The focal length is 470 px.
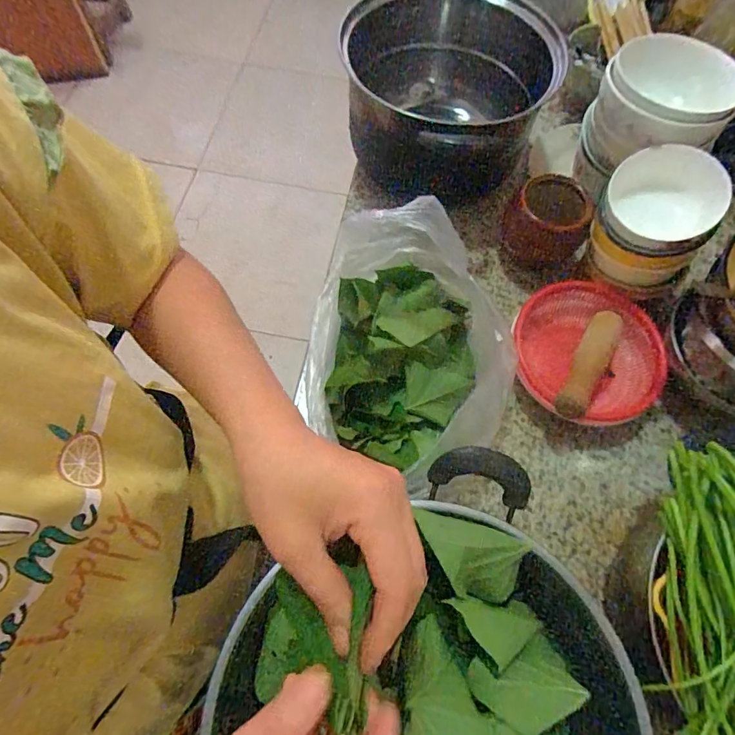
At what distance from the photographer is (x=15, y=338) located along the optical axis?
0.207 metres

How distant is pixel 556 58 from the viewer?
2.132 ft

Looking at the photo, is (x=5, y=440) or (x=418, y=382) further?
(x=418, y=382)

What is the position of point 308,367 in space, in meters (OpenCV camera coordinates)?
(-0.062, 0.000, 0.490)

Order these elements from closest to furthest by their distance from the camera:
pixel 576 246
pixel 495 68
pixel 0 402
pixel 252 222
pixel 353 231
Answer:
pixel 0 402 < pixel 353 231 < pixel 576 246 < pixel 495 68 < pixel 252 222

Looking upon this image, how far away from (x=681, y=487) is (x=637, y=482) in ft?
0.526

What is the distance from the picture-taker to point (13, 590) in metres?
0.205

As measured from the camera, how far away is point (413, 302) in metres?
0.559

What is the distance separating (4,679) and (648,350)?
63.7cm

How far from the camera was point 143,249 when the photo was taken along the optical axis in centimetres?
32.2

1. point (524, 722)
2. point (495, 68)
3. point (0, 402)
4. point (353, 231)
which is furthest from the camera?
point (495, 68)

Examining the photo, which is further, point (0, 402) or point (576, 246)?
point (576, 246)

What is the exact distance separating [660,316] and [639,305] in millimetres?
27

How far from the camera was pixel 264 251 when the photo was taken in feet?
6.557

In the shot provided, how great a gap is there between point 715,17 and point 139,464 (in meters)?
0.924

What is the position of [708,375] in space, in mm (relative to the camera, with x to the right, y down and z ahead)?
(375, 9, 513)

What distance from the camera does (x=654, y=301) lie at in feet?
1.822

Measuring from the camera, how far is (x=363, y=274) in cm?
55.4

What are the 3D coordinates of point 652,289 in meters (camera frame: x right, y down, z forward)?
(0.342, -0.093, 0.561)

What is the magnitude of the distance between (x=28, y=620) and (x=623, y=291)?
635 mm

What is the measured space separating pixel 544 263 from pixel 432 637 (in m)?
0.502

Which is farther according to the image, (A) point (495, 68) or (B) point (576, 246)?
(A) point (495, 68)

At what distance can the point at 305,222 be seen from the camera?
1962mm
